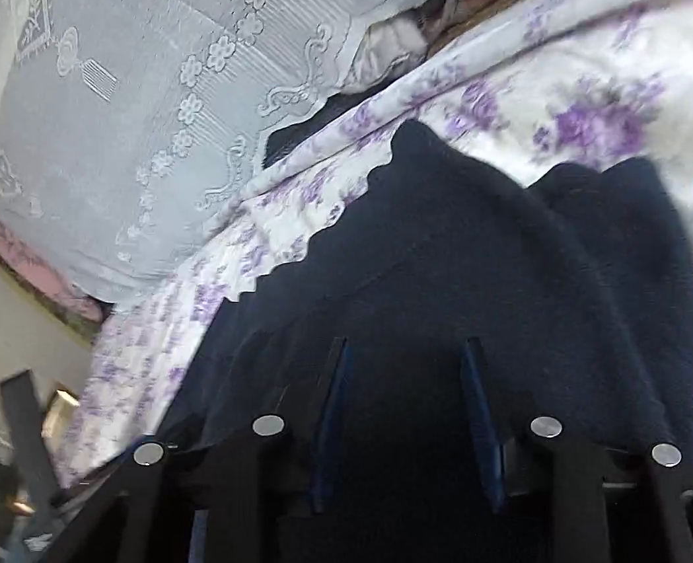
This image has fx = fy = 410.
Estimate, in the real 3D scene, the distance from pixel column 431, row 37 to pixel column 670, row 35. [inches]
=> 12.4 inches
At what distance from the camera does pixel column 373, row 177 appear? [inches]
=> 9.2 inches
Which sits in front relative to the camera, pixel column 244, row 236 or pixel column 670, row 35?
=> Pixel column 670, row 35
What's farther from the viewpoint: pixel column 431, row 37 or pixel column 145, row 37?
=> Pixel column 145, row 37
